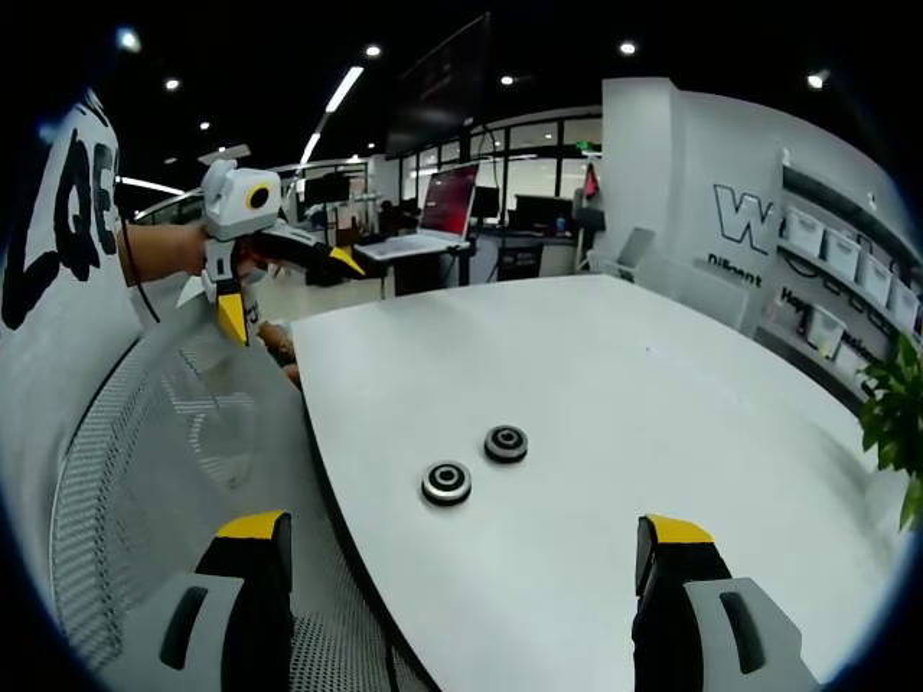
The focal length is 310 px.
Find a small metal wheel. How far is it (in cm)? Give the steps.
Location: (447, 479)
Endpoints: (421, 483), (470, 483)
Span in pixels = 470 - 421 = 49 px
Real span ~ 4.2 cm
Distance = focal length * real span / span in pixels = 310 * 4.2 / 49 = 26.6 cm
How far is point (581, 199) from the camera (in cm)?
219.9
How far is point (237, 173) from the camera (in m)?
0.176
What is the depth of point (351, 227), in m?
3.854
